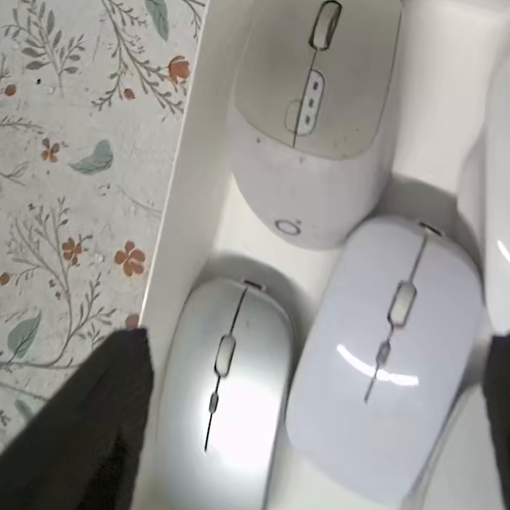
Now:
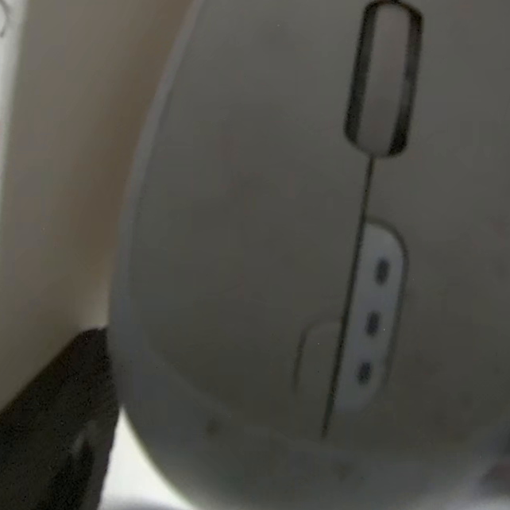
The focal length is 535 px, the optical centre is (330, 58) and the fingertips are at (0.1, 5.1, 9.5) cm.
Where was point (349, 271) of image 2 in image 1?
[304, 86]
